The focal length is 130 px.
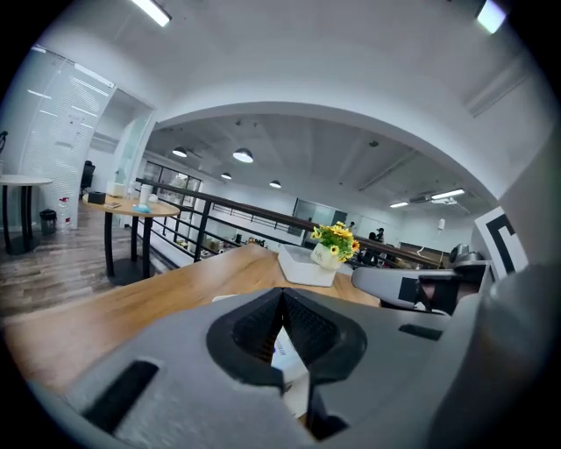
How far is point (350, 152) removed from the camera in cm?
346.1

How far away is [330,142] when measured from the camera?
338.7cm

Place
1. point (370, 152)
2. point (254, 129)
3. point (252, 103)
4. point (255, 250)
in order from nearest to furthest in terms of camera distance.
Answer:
point (255, 250), point (252, 103), point (370, 152), point (254, 129)

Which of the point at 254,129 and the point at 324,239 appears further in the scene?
the point at 254,129

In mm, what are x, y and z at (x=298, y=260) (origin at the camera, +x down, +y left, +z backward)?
(142, -70, -504)

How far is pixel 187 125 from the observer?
334.6cm

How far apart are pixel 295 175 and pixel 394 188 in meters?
4.50

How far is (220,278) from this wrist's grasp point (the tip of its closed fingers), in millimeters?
347

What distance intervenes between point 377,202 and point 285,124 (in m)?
5.67

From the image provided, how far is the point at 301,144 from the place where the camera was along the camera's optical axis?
12.783 ft

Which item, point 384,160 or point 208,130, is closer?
point 384,160

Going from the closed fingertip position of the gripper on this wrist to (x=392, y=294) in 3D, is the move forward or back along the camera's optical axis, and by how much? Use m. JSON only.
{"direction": "back", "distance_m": 0.022}

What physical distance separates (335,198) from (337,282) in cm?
651.2

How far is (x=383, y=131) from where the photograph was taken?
1.00 metres

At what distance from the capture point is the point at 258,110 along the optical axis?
1.29m

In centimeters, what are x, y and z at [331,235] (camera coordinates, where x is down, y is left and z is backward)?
(4.4, -19.1, -47.3)

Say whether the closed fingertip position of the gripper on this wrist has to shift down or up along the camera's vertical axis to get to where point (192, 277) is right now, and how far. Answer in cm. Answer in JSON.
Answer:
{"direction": "down", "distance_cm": 10.1}

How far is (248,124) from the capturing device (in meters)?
3.30

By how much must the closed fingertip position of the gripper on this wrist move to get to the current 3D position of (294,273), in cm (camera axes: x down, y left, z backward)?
(13.2, -4.3, -36.7)

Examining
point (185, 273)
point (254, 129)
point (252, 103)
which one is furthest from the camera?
point (254, 129)

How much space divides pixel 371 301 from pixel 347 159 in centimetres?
460.0

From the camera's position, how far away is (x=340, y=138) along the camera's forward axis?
3.08m

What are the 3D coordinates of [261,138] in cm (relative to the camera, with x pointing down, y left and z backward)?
(-285.8, 62.9, -400.4)

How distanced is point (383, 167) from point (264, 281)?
16.181 ft

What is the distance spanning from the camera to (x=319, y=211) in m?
7.09

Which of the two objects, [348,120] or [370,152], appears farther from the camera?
[370,152]

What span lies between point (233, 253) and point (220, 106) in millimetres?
1858
